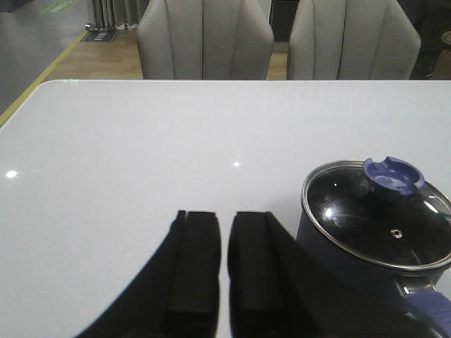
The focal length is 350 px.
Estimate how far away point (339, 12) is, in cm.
128.3
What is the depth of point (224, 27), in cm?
124.5
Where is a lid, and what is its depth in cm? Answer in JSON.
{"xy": [385, 216], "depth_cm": 36.2}
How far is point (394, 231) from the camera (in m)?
0.35
